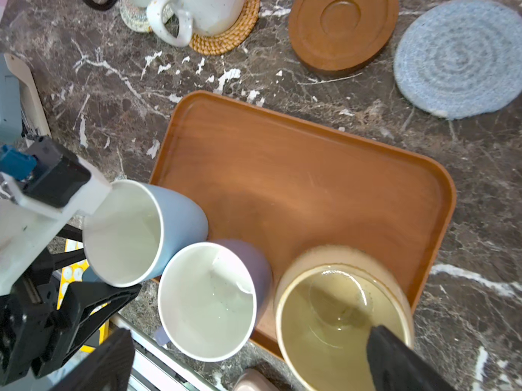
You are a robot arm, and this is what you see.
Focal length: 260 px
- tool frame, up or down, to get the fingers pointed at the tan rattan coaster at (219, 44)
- Up
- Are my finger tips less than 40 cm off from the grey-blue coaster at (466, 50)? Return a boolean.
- True
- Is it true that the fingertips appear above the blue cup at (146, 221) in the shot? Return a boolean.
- False
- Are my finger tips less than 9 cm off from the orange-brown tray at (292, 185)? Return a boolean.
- False
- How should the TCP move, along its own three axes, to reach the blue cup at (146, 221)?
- 10.3 cm to the left; 4.7 cm down; 15.4 cm forward
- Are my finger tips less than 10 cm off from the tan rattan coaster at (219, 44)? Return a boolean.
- False
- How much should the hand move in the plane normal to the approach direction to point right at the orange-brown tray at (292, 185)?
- 4.7 cm to the right; 2.5 cm down
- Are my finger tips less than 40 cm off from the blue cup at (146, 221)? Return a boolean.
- True
